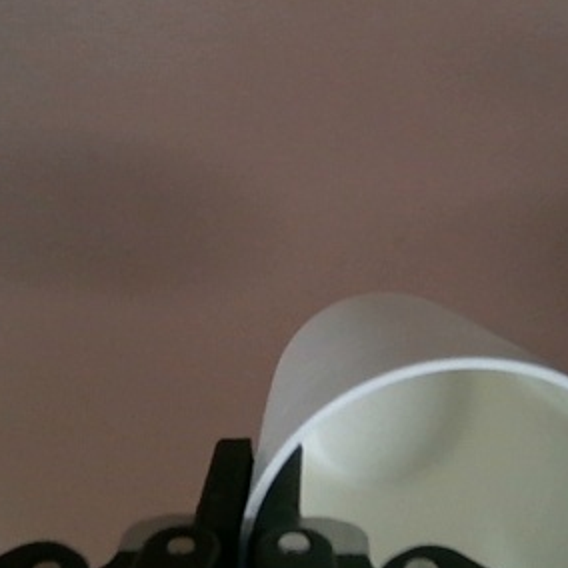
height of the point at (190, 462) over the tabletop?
about 0.000 metres
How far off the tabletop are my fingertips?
about 0.221 metres
